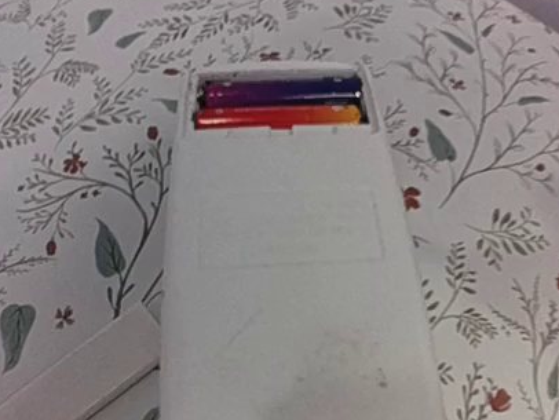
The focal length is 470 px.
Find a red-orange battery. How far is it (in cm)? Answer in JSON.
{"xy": [274, 117], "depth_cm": 11.7}
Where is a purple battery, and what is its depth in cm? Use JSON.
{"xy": [325, 90], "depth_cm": 12.6}
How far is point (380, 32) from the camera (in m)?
0.314
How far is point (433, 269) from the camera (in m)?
0.231
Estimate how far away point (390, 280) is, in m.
0.095
